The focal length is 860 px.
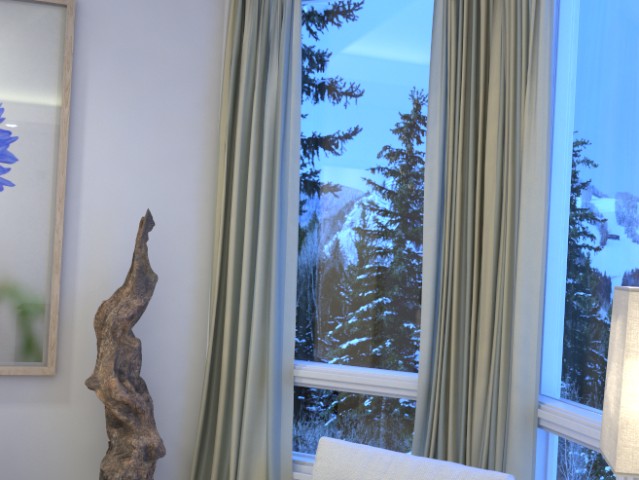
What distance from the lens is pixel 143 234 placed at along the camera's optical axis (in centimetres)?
331

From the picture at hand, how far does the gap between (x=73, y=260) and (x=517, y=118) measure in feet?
5.93

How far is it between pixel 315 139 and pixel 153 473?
142cm

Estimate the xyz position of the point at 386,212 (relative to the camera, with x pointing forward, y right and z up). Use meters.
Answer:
(3.28, 0.26, 0.10)

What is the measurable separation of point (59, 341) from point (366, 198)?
4.32 ft

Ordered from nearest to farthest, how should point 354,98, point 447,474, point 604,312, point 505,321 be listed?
point 447,474, point 604,312, point 505,321, point 354,98

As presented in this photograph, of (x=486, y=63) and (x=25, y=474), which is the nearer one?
(x=486, y=63)

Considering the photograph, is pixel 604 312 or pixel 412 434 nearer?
pixel 604 312

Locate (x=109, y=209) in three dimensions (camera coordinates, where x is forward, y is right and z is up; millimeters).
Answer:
(3489, -828, 118)

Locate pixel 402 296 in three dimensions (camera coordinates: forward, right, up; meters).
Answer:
(3.23, 0.31, -0.21)

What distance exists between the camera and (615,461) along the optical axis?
1.42m

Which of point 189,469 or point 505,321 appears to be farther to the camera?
point 189,469

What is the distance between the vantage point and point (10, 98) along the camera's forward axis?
3398 mm

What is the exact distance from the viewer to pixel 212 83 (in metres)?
3.59

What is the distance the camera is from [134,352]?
329 cm

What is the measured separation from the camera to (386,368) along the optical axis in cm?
325

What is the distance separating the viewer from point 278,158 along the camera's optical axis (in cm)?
334

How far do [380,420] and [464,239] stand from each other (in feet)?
2.46

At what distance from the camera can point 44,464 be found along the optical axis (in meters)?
3.42

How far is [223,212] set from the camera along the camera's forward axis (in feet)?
11.4

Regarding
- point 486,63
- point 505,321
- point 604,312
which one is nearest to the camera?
point 604,312

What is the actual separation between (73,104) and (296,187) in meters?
0.93

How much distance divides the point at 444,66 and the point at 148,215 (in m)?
1.24
